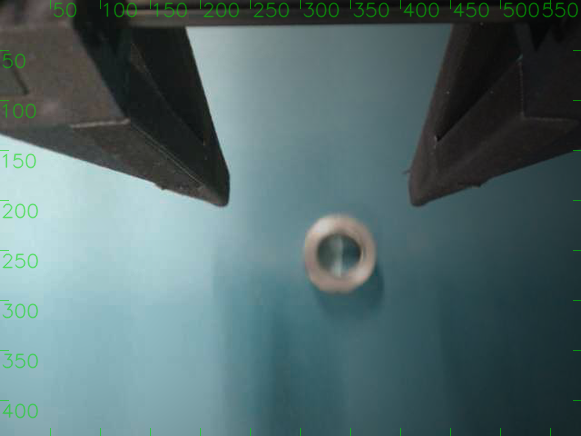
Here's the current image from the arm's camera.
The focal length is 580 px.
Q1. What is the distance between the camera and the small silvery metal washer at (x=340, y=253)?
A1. 177mm

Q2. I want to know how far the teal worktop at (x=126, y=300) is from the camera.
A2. 179mm

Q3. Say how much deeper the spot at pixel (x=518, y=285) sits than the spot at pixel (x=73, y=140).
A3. 87mm

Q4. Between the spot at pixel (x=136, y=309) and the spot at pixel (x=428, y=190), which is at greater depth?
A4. The spot at pixel (x=136, y=309)

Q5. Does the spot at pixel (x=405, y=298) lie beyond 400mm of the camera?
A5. No

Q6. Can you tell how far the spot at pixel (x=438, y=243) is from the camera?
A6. 179mm

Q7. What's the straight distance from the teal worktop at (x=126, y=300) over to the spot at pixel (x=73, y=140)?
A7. 99mm

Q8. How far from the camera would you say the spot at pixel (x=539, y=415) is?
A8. 170mm

